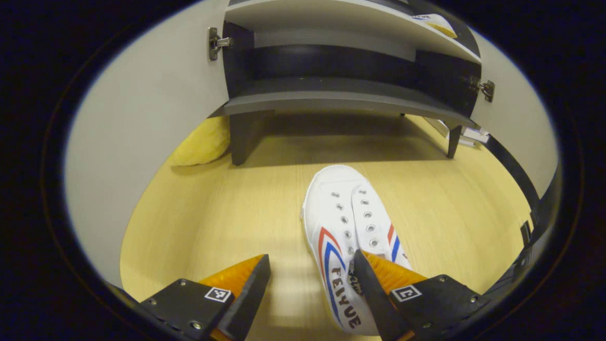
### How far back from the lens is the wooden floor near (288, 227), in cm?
19.1

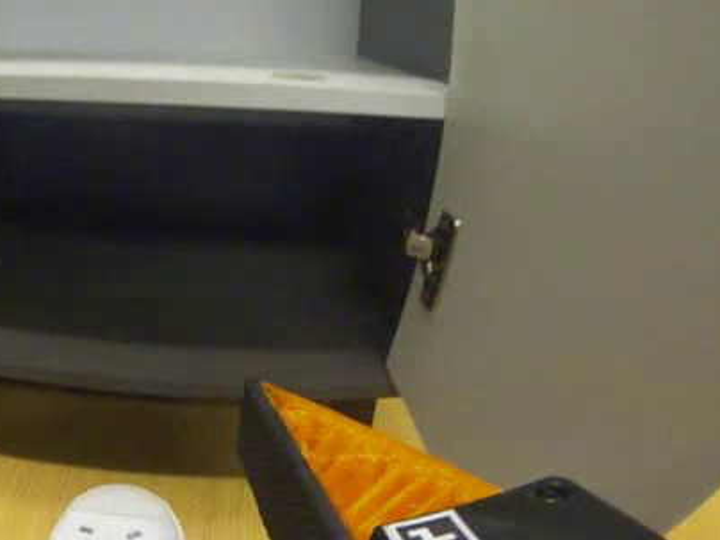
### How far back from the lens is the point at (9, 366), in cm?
29.7

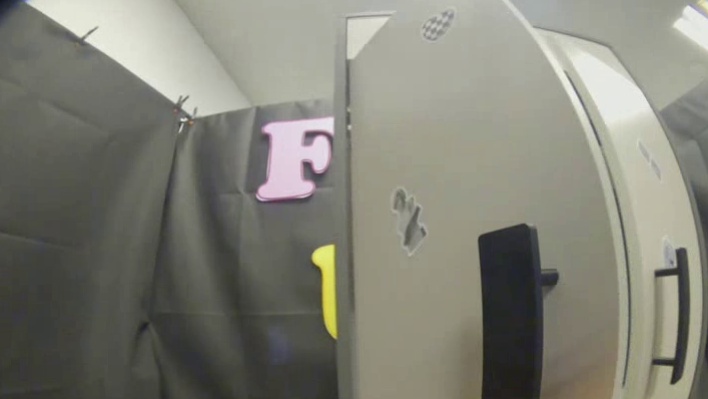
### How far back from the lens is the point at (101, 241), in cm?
66.9

